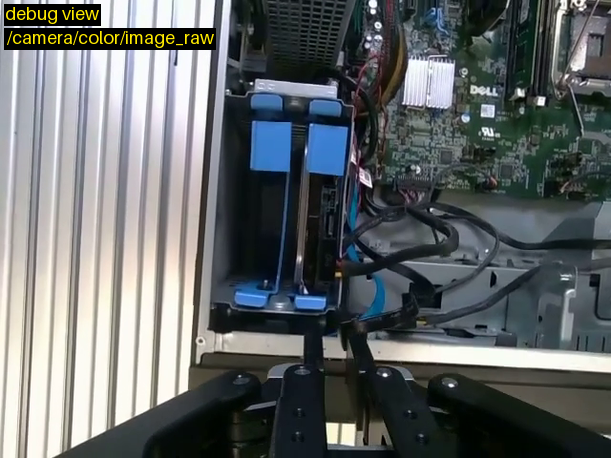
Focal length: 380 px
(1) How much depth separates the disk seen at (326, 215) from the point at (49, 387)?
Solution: approx. 12.3 cm
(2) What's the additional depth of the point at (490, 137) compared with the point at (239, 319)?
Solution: approx. 15.1 cm
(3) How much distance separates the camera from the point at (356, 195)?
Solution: approx. 27.9 cm
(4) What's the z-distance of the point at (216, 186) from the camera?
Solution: approx. 18.5 cm
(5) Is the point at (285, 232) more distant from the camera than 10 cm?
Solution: yes
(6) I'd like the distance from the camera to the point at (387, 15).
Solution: approx. 26.5 cm
